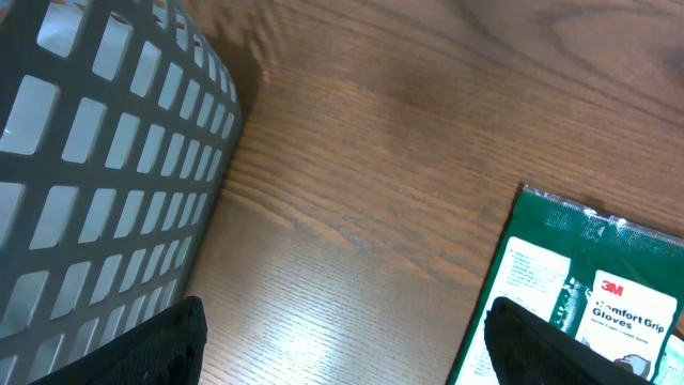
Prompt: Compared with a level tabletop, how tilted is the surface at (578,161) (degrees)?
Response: 0°

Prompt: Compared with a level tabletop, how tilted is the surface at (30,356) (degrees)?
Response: 86°

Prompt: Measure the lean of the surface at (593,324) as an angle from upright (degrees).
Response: 84°

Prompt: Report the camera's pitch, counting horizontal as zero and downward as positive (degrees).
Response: 83°

